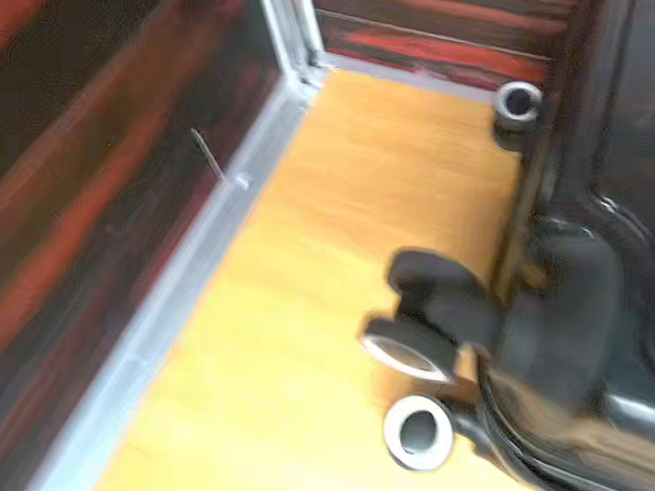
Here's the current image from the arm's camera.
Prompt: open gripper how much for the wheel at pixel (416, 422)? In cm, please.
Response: About 5.7cm.

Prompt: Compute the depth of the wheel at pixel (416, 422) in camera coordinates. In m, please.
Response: Roughly 0.371m.

